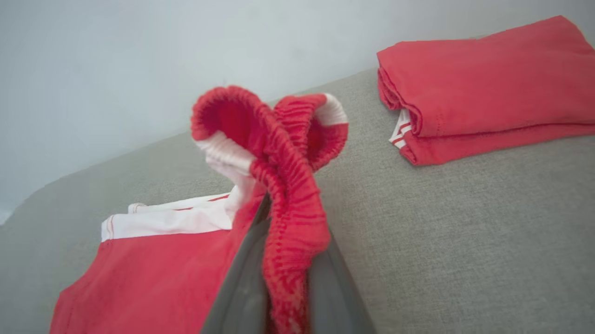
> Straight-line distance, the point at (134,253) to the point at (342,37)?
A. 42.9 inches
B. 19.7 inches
B. 19.7 inches
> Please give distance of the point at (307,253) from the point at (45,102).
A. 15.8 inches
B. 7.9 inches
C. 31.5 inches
C. 31.5 inches
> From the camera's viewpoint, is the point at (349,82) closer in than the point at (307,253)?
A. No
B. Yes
A. No
